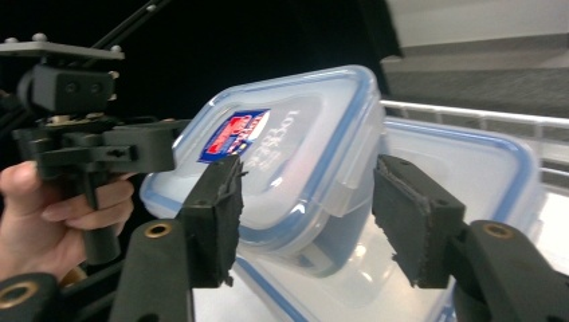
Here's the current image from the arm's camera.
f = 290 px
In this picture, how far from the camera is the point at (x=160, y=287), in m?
It's 0.053 m away.
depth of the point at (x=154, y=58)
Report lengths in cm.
Its depth is about 103.5 cm.
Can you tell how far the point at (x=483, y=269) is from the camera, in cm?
It's roughly 6.0 cm from the lens.
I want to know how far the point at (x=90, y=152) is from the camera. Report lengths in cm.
About 20.1 cm from the camera.
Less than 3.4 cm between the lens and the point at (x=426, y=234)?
No
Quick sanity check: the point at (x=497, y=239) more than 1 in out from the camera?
Yes
